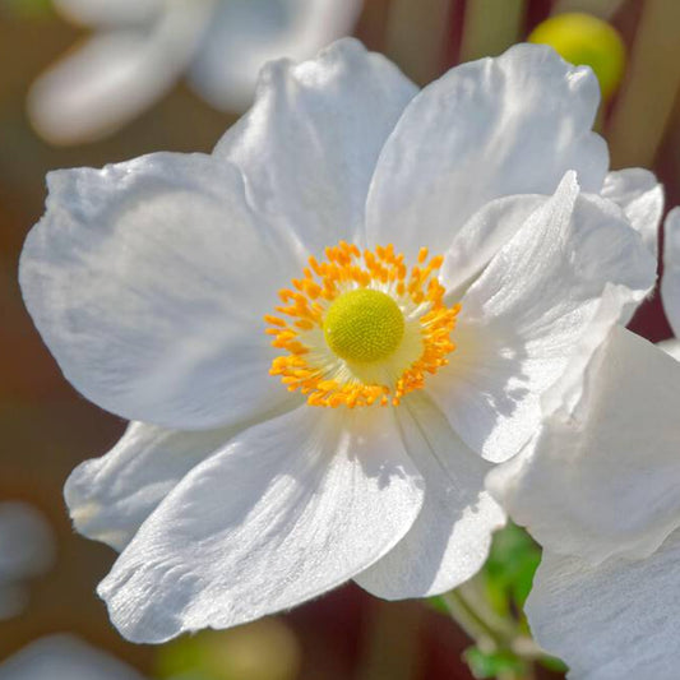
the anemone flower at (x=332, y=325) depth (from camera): 21 cm
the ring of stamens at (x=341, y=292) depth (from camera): 21 cm
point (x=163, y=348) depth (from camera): 21 cm
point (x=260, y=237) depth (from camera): 21 cm
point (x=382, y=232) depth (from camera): 21 cm
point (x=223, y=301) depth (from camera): 21 cm
